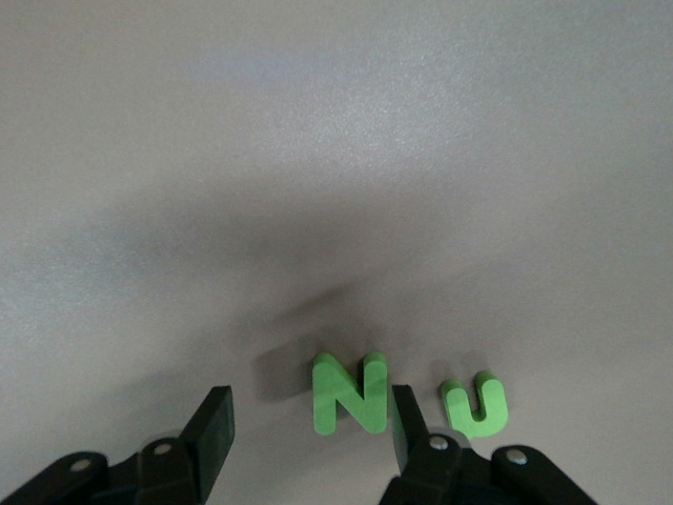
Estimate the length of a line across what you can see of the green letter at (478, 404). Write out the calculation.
Real span ≈ 2.3 cm
Edges: (447, 413), (504, 398)
Span in pixels = sqrt((504 - 447)^2 + (413 - 398)^2) = 59 px
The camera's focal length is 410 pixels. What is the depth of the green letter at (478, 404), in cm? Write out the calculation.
Depth = focal length * real span / span in pixels = 410 * 2.3 / 59 = 16.0 cm
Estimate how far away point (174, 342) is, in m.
0.163
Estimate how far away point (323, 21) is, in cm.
14.2
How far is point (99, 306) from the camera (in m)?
0.160
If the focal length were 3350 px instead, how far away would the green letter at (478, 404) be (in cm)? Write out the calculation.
Depth = focal length * real span / span in pixels = 3350 * 2.3 / 59 = 130.6 cm
